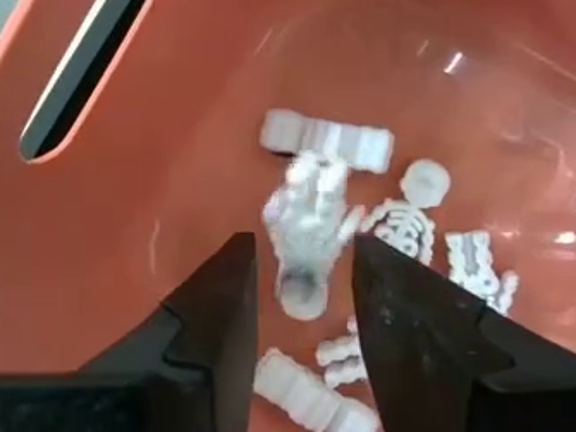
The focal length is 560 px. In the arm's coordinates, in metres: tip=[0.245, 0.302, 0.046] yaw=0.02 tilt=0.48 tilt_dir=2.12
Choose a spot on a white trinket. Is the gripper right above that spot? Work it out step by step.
White trinket: at (303, 216)
Spot straight below the gripper: (330, 245)
Offset right in the image ≈ -0.007 m
Offset up in the image ≈ 0.007 m
Image right, in the arm's axes = (cos(yaw), sin(yaw)) = (cos(0.02), sin(0.02)) = (1.000, 0.020)
Image up, in the arm's axes = (-sin(yaw), cos(yaw)) = (-0.020, 1.000)
Move = offset right × image right + offset up × image up = -0.007 × (1.000, 0.020) + 0.007 × (-0.020, 1.000) = (-0.007, 0.007) m
Target = tip + move = (0.245, 0.302) + (-0.007, 0.007) = (0.238, 0.309) m
Length of the move = √((-0.007)² + 0.007²) = 0.010 m
Lined up (within 0.02 m)? 0.010 < 0.02, so yes
